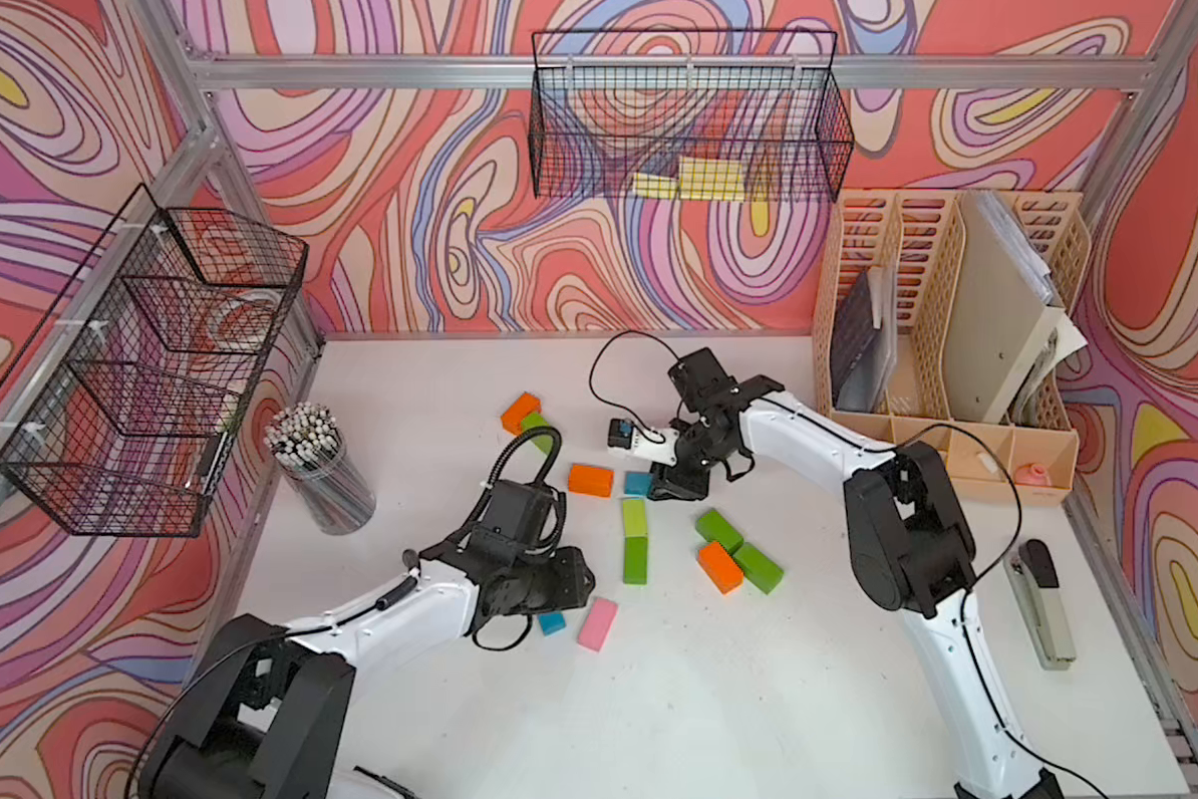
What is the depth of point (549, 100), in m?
0.977
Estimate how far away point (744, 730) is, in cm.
83.6
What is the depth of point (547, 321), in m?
1.249
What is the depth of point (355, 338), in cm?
125.0
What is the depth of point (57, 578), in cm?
72.6
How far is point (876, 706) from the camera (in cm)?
86.1
